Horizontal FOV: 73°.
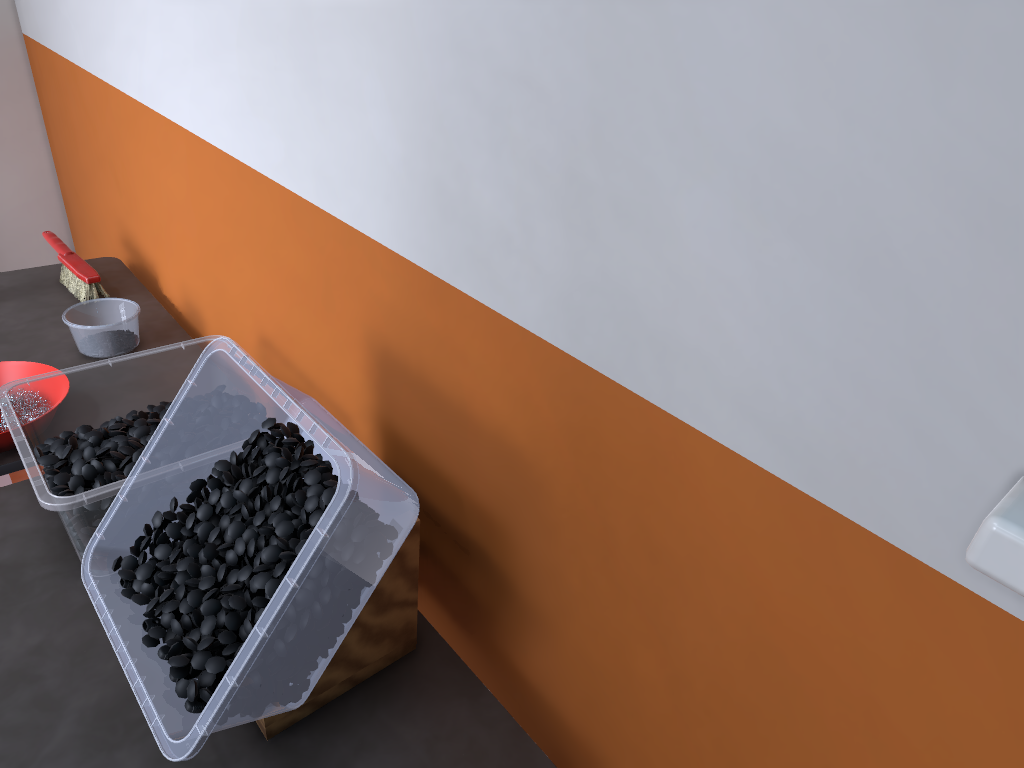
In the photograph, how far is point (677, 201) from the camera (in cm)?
44.8

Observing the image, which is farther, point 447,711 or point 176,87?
point 176,87

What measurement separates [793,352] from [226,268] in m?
1.00

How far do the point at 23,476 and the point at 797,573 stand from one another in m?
2.29

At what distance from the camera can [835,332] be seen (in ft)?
1.29

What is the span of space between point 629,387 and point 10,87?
2.22 metres

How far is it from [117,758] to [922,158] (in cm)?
79.6

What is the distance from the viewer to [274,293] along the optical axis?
1.02 metres

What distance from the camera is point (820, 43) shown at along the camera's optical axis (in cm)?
35.6

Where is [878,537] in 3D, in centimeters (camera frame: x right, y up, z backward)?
(21.6, -9.0, -40.7)

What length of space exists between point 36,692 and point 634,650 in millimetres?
598

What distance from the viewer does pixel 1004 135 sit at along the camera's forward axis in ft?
1.01

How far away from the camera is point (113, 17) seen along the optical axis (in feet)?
4.08

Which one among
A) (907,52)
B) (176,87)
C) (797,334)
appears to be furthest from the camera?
(176,87)

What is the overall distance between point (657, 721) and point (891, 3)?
561 mm

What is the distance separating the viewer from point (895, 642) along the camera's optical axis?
417mm

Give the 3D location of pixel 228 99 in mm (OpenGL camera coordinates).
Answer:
(-391, 393, -954)

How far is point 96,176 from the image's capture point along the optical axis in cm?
169.8

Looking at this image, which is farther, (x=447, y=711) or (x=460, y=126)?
(x=447, y=711)

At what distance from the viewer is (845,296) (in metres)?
0.38

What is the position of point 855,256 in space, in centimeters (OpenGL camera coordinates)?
(18.5, 6.9, -37.2)

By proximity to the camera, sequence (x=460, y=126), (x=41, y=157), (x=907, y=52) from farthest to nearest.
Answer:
(x=41, y=157)
(x=460, y=126)
(x=907, y=52)

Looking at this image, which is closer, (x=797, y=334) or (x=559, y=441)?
(x=797, y=334)
